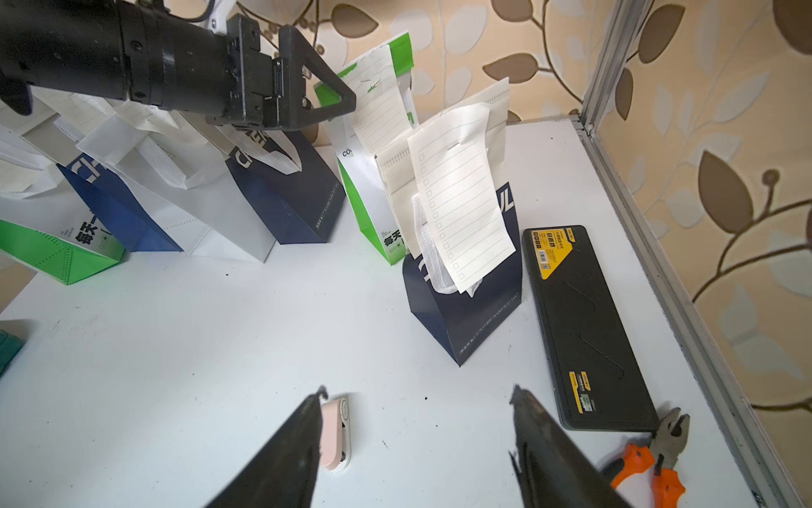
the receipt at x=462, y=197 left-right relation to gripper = Right
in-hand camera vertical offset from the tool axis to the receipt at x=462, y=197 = Up: 0.6 in
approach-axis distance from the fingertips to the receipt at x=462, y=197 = 6.7 in
